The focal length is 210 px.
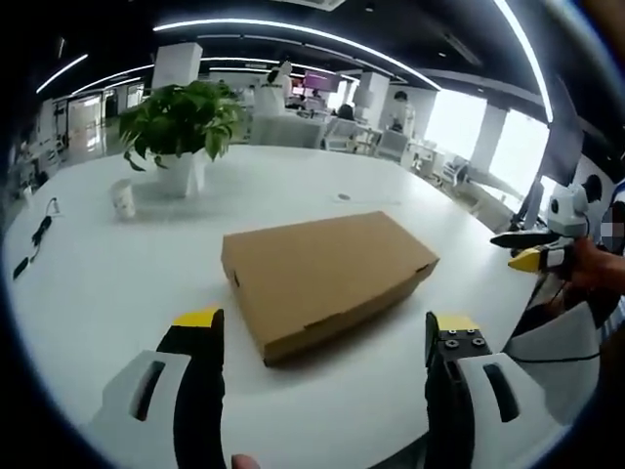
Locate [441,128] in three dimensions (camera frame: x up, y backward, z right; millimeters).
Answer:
(2621, -4363, 3189)

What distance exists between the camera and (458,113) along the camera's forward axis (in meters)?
3.90

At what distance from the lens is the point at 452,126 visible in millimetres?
4100

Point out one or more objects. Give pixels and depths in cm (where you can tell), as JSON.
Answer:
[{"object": "small white cup", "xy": [123, 197]}, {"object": "black cable", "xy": [34, 239]}, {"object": "shut brown cardboard shoe box", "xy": [327, 279], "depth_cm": 22.6}, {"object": "potted green plant", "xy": [181, 127], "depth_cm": 33.7}, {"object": "white table", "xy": [98, 283]}]

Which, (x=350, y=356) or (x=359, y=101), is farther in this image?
(x=359, y=101)

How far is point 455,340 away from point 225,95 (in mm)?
606

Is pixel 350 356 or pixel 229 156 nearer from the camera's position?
pixel 350 356

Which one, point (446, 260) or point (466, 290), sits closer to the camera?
point (466, 290)

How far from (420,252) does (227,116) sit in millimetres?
547

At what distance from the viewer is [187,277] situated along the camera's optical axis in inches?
10.89

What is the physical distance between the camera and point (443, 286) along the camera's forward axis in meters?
0.38

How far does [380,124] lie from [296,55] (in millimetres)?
3401

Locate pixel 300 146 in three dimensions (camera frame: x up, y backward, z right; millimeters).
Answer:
(490, -1180, -127)

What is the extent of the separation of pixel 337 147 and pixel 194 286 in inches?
122.06

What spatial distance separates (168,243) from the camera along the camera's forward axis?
321 millimetres

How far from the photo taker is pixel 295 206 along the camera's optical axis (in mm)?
531

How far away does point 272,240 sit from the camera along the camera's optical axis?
0.26m

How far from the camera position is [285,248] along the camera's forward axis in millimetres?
255
